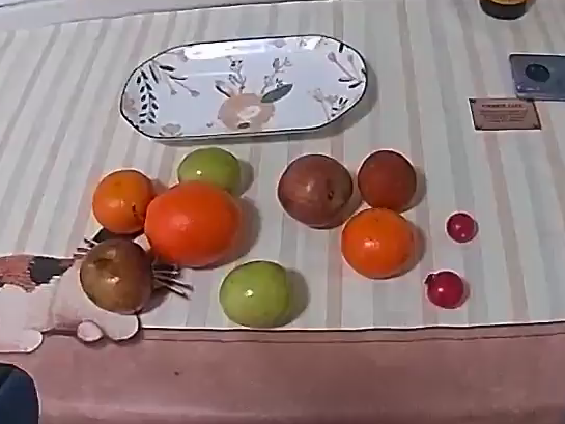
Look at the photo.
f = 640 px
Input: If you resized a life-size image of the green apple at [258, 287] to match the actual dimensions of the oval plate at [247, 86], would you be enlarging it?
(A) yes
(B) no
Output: (A) yes
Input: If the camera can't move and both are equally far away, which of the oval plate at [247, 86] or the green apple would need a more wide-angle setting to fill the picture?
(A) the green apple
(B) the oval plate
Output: (B) the oval plate
